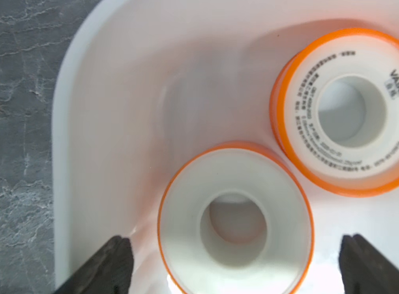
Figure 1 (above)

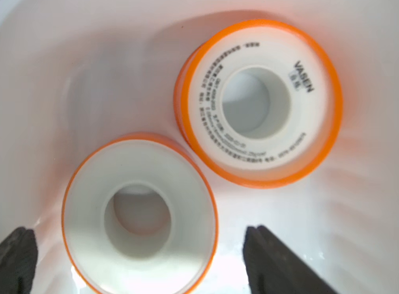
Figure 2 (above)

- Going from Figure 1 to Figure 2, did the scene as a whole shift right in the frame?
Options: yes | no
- no
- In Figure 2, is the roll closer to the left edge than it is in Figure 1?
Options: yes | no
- yes
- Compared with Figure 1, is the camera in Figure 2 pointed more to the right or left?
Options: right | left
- right
